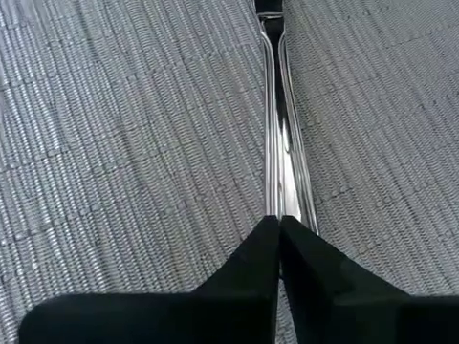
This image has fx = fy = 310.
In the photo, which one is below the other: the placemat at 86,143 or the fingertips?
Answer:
the fingertips
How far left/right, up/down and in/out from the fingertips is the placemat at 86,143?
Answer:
7.0 cm to the left, then 2.8 cm up, then 1.2 cm forward
